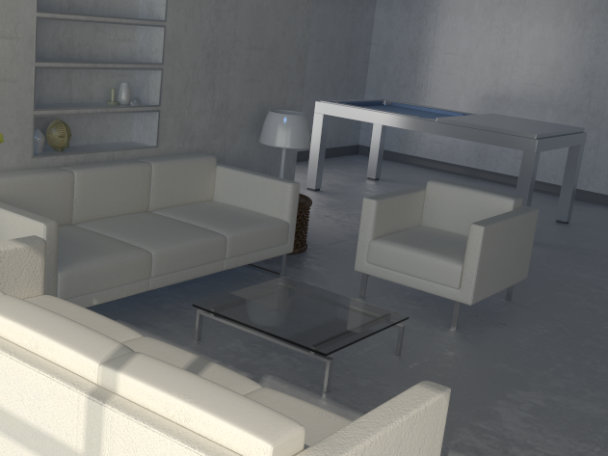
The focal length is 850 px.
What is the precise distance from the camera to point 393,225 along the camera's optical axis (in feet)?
16.7

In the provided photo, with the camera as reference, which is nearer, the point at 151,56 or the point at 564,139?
the point at 151,56

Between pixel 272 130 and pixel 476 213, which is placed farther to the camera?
pixel 272 130

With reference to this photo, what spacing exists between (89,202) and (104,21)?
1010 millimetres

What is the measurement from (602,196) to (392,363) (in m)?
5.44

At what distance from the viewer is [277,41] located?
5.99m

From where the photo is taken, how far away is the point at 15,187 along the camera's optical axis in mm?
4171

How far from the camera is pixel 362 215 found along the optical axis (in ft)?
16.1

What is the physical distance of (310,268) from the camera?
549 centimetres

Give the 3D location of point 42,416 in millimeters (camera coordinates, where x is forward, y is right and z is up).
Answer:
(2251, -694, -502)

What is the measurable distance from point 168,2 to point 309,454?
3690 millimetres

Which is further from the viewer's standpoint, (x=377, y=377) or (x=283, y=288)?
(x=283, y=288)

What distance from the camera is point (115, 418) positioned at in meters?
2.08

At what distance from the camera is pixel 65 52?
4782 mm

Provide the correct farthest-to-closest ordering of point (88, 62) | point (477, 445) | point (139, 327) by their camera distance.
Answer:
point (88, 62), point (139, 327), point (477, 445)

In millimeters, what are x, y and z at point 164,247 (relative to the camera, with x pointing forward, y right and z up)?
(4285, -704, -97)

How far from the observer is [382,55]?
10.0 metres

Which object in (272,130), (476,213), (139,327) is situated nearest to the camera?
(139,327)

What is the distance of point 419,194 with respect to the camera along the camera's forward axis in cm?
527

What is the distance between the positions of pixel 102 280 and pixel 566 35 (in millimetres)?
6389

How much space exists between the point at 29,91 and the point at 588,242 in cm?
468

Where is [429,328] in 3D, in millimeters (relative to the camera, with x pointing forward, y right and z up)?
(4639, 676, -542)

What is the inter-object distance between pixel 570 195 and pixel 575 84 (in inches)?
66.7
